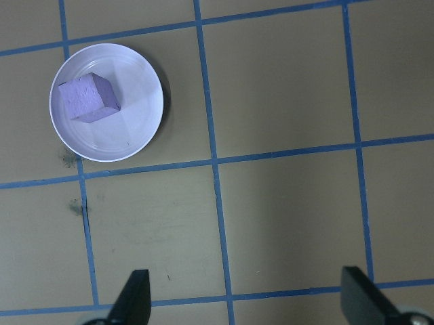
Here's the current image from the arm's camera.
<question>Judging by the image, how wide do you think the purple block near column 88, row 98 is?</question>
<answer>The purple block near column 88, row 98 is approximately 8.4 cm in width.</answer>
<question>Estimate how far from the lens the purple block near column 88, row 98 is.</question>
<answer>From where the picture was taken, the purple block near column 88, row 98 is about 49.0 cm away.</answer>
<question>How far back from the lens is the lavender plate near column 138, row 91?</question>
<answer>The depth at the lavender plate near column 138, row 91 is 54.3 cm.</answer>
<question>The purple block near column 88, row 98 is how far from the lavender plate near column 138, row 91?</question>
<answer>The Euclidean distance from the lavender plate near column 138, row 91 to the purple block near column 88, row 98 measures 8.7 cm.</answer>
